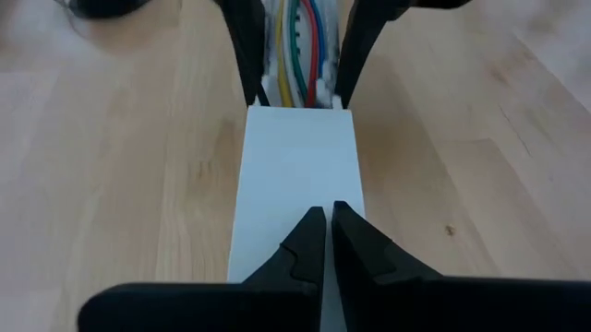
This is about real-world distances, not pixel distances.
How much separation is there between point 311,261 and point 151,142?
14.9 centimetres

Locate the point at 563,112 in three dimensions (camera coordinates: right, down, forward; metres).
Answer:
(0.185, -0.039, 0.206)

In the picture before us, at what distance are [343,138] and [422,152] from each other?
81mm

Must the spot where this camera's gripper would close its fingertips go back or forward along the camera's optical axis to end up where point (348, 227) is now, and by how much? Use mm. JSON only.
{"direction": "back", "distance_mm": 25}

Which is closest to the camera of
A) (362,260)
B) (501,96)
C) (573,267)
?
(362,260)

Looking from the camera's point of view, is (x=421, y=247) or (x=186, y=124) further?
(x=186, y=124)

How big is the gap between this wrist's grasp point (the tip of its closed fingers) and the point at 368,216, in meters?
0.05

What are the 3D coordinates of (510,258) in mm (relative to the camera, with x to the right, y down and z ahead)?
(104, 44, 146)

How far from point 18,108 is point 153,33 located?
10.4 centimetres

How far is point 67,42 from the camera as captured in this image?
0.736 feet

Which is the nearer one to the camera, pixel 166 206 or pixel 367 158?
pixel 166 206

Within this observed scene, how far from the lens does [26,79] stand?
0.664ft

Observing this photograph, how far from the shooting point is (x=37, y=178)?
0.16 metres

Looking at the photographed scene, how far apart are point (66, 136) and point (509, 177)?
0.27 meters

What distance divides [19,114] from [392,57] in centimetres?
25.7

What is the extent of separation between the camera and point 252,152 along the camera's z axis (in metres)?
0.12

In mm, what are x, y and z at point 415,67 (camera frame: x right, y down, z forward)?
(88, -76, 224)

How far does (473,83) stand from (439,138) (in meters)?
0.07

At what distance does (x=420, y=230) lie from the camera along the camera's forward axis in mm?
152

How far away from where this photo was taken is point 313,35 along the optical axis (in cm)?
13.0

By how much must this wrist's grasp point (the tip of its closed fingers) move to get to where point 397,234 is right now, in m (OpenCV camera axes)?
(0.040, 0.014, 0.041)

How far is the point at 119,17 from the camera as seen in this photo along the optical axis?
0.803 feet

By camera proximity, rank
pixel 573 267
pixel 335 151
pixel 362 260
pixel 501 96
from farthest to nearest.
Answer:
pixel 501 96, pixel 573 267, pixel 335 151, pixel 362 260

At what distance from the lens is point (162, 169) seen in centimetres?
16.8

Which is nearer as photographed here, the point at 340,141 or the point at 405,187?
the point at 340,141

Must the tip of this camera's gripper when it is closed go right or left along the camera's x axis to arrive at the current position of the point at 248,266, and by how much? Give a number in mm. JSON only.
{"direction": "left", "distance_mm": 26}

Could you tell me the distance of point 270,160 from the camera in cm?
11.7
